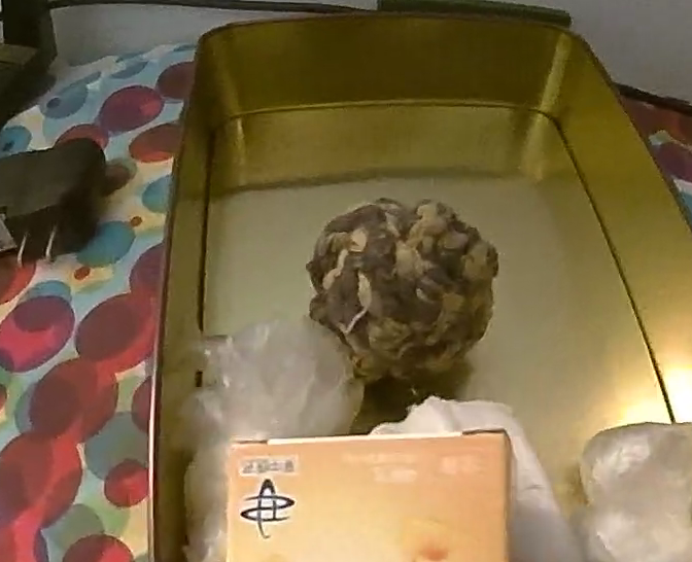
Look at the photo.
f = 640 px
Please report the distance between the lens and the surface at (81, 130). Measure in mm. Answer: roughly 279 mm
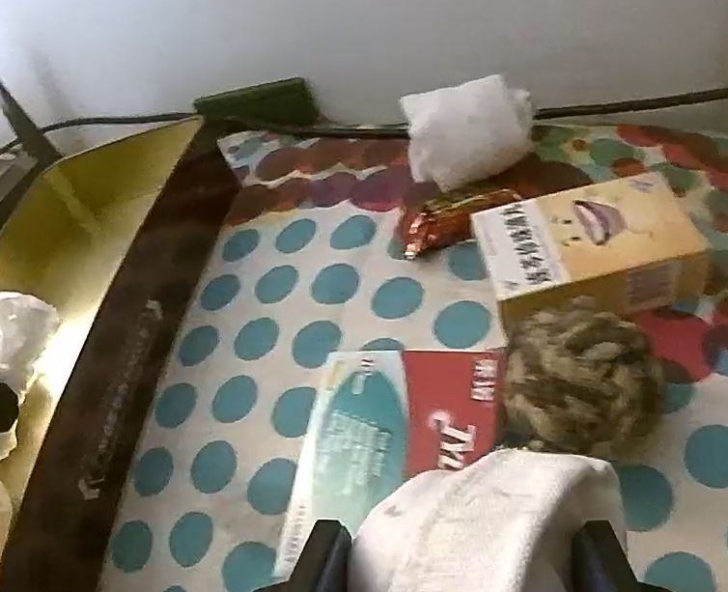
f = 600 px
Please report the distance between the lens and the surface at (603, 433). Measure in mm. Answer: roughly 159 mm
